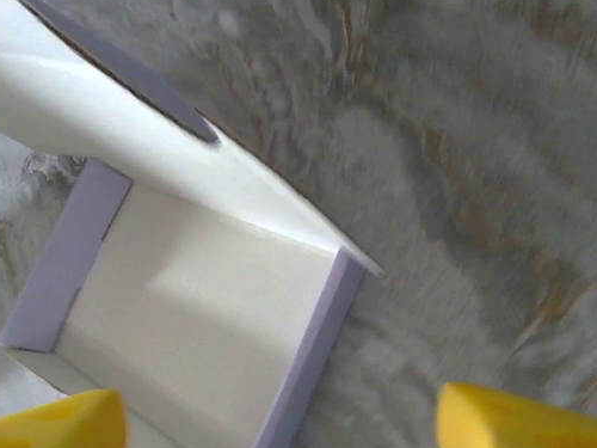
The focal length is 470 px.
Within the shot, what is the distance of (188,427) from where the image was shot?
26.9cm

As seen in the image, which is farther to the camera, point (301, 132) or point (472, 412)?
point (301, 132)

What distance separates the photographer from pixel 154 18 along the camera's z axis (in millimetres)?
402

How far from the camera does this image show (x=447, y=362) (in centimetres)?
23.0

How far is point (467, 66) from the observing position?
275 mm

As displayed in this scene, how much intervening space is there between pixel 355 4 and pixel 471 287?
206mm

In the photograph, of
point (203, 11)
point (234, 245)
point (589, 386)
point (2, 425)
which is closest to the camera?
point (2, 425)

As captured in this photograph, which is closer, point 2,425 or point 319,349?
point 2,425

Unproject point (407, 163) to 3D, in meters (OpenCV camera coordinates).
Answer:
(0.062, -0.035, 0.271)

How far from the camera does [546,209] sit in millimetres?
235

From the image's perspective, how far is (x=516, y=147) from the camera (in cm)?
25.0

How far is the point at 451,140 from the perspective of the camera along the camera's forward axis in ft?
0.869

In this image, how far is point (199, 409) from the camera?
0.270 metres

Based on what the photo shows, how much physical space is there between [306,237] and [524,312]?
11.6 cm

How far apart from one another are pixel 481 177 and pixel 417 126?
0.049 meters

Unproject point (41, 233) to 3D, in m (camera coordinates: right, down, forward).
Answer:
(-0.212, 0.008, 0.372)

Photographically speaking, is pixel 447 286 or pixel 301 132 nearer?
pixel 447 286

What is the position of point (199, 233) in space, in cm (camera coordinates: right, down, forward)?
(-6.6, 0.6, 31.0)

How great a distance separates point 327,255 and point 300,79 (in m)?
0.127

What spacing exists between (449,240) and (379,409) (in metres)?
0.094

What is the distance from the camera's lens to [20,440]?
0.069m

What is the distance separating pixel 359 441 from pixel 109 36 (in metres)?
0.393

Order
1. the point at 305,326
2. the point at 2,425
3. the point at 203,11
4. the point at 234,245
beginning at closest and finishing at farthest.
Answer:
the point at 2,425 < the point at 305,326 < the point at 234,245 < the point at 203,11
